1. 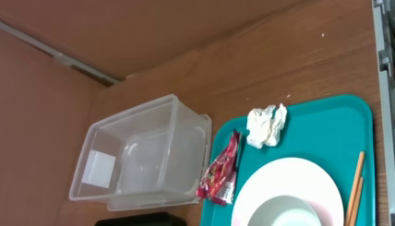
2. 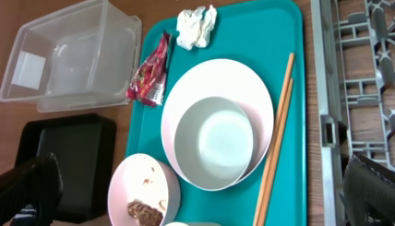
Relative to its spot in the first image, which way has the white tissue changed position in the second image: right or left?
left

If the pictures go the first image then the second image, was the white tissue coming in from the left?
no

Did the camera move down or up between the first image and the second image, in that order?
down

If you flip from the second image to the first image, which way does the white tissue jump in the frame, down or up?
down

